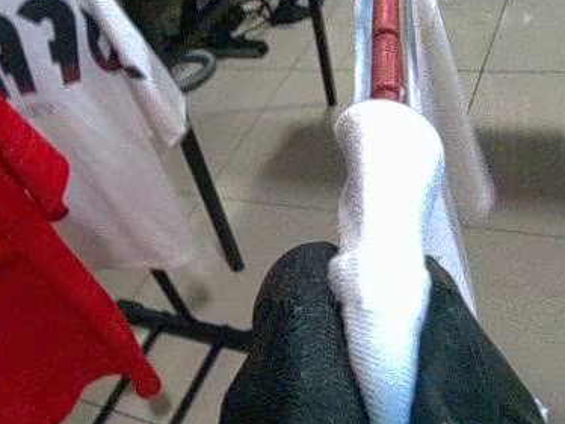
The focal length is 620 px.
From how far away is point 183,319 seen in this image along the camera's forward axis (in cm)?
115.2

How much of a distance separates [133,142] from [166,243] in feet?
0.583

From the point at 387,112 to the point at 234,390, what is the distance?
44 millimetres

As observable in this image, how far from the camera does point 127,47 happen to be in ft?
2.387

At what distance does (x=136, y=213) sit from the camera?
877 millimetres

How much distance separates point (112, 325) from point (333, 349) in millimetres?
771

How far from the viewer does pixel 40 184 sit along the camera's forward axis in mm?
636

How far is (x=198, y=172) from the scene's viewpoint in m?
1.071

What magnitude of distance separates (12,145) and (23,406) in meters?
0.389

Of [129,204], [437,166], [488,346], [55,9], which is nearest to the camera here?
[488,346]

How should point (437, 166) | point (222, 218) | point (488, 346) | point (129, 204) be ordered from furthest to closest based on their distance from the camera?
point (222, 218)
point (129, 204)
point (437, 166)
point (488, 346)

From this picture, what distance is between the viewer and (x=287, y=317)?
69 millimetres

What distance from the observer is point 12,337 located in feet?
2.458

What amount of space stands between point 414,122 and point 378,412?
46 mm

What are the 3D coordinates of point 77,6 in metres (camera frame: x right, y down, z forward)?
(-0.229, -0.229, 0.695)

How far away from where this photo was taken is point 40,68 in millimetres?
718

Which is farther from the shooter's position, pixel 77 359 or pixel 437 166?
pixel 77 359

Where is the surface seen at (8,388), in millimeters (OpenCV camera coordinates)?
(-350, 227, 784)

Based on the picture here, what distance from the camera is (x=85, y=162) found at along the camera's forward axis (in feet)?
2.640

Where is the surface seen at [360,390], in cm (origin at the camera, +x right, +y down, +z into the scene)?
(0.8, 1.9, 6.2)

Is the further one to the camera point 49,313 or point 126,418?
point 126,418

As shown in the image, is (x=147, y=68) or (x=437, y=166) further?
(x=147, y=68)
